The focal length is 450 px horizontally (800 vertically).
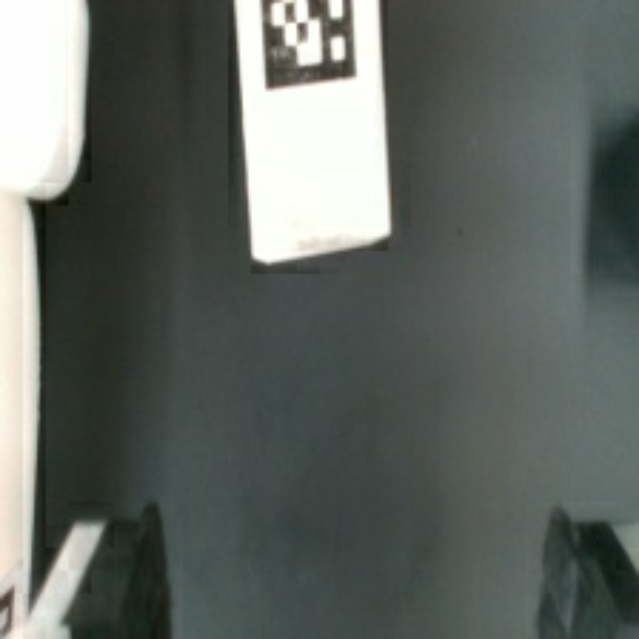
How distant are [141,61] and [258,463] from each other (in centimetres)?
7.0

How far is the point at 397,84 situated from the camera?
127 mm

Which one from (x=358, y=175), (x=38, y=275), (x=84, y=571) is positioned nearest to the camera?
(x=84, y=571)

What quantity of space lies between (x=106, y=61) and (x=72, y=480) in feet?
0.22

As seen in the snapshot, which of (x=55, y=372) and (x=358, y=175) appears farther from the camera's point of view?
(x=55, y=372)

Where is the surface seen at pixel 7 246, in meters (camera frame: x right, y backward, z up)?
(-0.075, -0.106, 0.009)

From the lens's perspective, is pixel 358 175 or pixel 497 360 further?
pixel 497 360

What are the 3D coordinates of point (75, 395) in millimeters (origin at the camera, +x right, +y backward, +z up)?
(-69, -126, -13)

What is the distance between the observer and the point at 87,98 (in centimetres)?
12.4

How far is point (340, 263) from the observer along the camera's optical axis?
0.420ft

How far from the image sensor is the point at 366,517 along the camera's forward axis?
13.0 cm

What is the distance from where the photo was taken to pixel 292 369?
128 mm

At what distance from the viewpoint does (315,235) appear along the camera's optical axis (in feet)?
0.32

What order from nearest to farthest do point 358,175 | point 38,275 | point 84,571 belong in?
1. point 84,571
2. point 358,175
3. point 38,275

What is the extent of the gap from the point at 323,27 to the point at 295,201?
22 mm

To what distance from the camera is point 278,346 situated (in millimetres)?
128

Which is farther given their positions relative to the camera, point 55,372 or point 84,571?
point 55,372

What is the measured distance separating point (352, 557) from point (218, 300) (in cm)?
5.7

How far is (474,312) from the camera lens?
0.13 metres

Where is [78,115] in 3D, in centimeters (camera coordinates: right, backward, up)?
(-6.1, -11.2, 2.8)

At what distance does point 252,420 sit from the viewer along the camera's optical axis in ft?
0.42

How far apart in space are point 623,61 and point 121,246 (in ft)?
0.48

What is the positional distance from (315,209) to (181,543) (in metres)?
0.07
